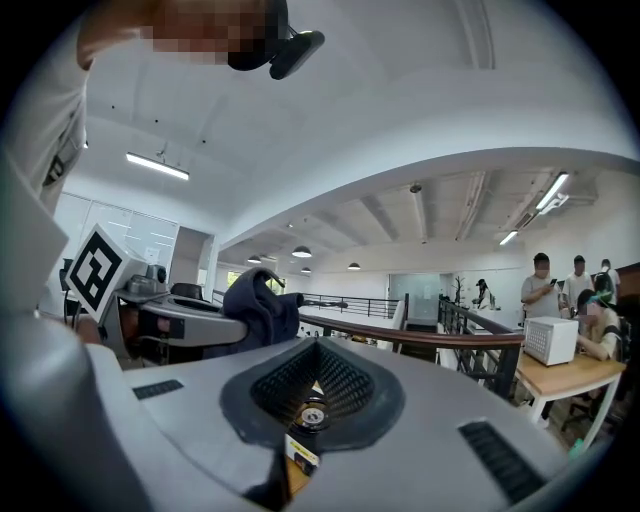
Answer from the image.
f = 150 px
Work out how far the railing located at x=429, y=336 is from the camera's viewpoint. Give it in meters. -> 0.71
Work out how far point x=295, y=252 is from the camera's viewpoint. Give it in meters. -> 3.82
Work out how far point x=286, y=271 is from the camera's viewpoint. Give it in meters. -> 7.01
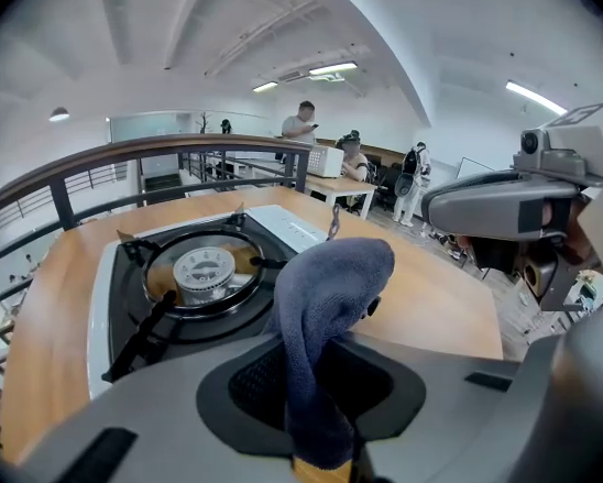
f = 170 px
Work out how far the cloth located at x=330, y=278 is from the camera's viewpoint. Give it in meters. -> 0.10
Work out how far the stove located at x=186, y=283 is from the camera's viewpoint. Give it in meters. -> 0.14
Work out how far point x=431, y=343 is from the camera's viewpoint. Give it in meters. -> 0.19
